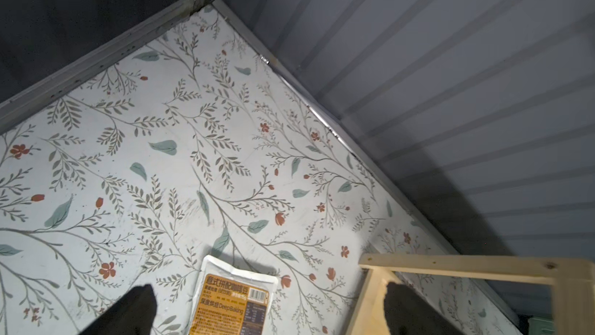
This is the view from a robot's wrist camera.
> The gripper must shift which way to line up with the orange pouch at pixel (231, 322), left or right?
Left.
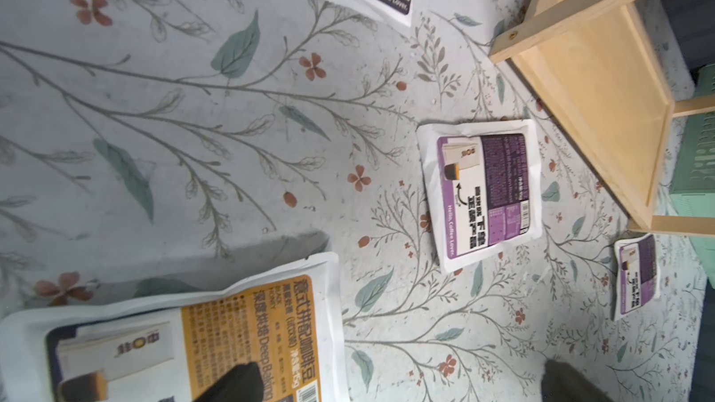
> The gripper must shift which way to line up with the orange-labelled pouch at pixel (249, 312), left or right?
Left.
